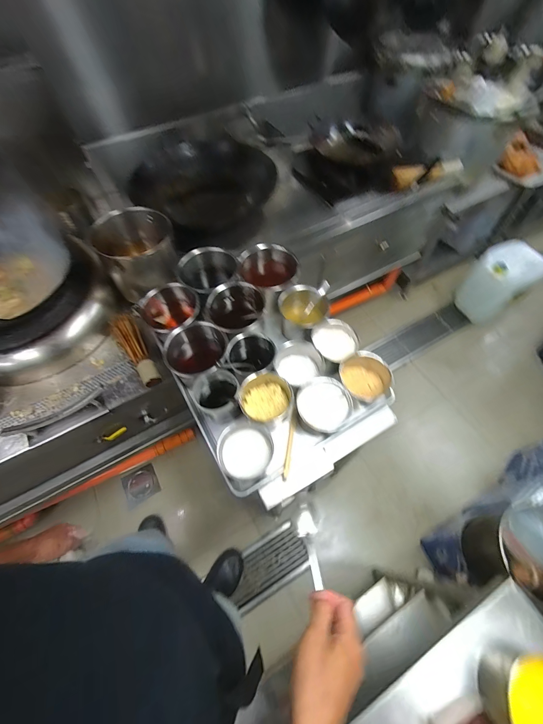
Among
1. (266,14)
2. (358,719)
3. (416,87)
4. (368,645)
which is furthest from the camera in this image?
(416,87)

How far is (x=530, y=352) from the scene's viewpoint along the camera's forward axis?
1849 millimetres

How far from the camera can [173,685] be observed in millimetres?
363

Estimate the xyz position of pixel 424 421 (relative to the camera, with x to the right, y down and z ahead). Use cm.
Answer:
(80.3, 30.9, 160.1)

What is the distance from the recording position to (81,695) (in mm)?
341

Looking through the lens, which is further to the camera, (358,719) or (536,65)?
(536,65)

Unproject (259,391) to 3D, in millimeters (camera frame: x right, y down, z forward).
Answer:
(-30, 72, 752)

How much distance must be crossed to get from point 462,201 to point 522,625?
5.246 feet

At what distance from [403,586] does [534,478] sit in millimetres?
647

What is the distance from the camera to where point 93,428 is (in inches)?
36.10

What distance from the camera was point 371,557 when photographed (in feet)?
4.241

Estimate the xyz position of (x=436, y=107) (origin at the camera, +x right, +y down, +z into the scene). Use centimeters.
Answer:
(67.2, -103.5, 124.4)

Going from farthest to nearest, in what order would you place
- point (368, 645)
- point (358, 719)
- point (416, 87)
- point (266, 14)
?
point (416, 87) → point (266, 14) → point (368, 645) → point (358, 719)

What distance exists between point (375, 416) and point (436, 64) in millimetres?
1560

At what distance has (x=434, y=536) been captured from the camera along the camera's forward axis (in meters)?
1.312

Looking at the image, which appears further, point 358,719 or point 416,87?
point 416,87

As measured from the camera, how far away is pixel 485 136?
1.235 m

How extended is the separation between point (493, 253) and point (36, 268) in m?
2.021

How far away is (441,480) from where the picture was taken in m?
1.433

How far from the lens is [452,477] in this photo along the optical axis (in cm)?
143.8

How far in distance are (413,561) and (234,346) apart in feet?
3.918

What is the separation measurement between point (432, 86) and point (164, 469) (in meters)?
2.044

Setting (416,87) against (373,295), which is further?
(373,295)
